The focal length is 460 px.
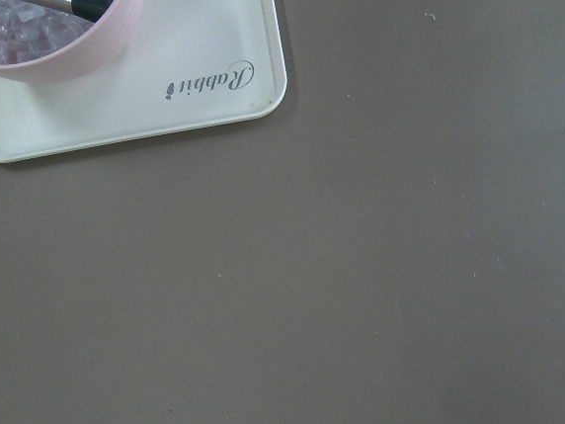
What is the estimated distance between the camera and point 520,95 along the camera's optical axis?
419 millimetres

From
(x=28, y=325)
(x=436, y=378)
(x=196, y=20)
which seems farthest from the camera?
(x=196, y=20)

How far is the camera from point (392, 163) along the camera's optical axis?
1.364 ft

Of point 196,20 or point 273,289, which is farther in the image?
point 196,20

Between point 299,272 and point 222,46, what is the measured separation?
0.741ft

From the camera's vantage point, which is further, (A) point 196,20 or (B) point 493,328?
(A) point 196,20

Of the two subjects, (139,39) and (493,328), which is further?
(139,39)

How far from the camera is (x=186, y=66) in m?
0.442

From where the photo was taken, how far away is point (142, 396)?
39.4cm

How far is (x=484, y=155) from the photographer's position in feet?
1.348

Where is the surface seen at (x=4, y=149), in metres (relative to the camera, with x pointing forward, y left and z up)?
(0.434, 0.261, 0.058)

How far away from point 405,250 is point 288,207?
0.360 feet

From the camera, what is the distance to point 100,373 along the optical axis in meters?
0.400

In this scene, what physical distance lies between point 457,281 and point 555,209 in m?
0.107

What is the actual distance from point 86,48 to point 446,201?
32.3 centimetres

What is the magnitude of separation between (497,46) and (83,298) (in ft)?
1.457

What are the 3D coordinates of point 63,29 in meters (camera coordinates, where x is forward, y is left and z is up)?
(0.393, 0.185, 0.154)

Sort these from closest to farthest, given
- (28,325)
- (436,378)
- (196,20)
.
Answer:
(436,378), (28,325), (196,20)

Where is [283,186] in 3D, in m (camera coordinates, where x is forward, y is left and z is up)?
(0.419, -0.001, 0.023)

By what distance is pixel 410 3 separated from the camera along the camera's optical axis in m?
0.442

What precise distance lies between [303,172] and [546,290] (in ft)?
0.760

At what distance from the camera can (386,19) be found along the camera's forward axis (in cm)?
44.1

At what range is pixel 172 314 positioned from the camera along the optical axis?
1.329ft
